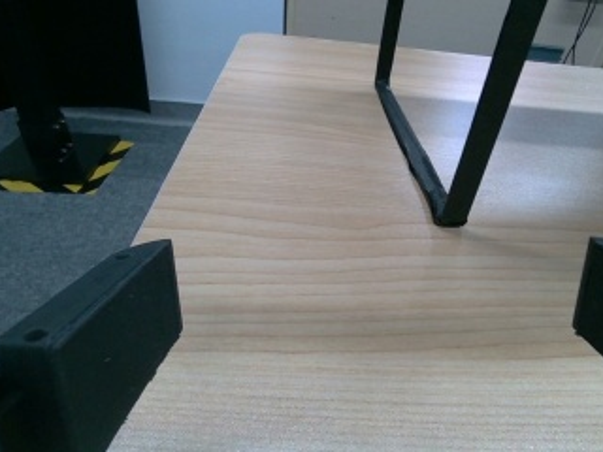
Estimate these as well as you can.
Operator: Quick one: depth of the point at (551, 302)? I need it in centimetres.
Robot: 19.4
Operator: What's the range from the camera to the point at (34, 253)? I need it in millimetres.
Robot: 1049
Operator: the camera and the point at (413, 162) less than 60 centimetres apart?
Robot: Yep.
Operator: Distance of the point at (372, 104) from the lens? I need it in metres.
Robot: 0.386
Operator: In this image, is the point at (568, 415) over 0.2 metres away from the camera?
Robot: Nope.
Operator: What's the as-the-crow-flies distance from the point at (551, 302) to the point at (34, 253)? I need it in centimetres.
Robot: 115.8
